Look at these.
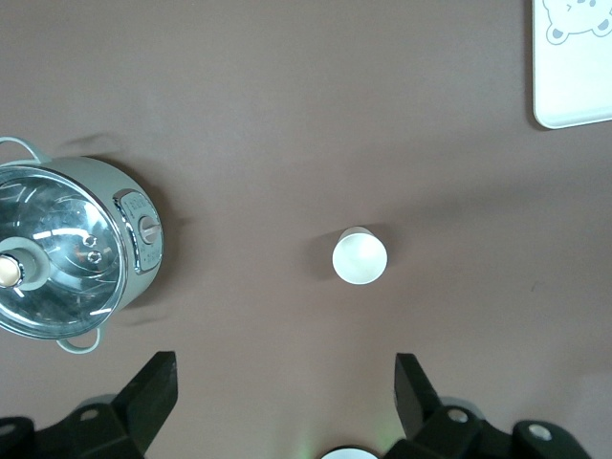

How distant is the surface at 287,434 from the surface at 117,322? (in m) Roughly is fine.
0.38
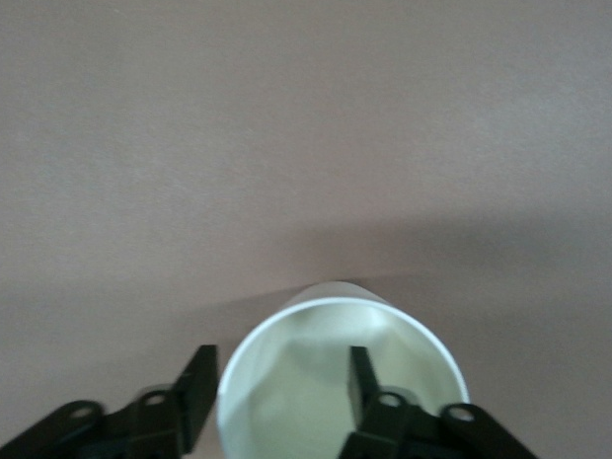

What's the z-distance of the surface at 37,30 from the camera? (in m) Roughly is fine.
0.19
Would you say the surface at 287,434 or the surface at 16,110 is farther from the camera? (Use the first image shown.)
surface at 287,434
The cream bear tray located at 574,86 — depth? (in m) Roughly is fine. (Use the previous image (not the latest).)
0.54
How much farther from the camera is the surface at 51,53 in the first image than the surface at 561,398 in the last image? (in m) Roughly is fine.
0.35
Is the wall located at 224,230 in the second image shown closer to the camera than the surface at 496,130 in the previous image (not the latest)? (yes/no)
yes
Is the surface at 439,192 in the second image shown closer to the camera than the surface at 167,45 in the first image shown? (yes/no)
yes
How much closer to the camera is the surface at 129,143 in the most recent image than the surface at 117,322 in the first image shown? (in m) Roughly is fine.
0.46
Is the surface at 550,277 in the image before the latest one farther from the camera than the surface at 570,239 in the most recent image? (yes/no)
yes
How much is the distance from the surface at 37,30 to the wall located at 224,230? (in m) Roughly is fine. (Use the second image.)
0.14
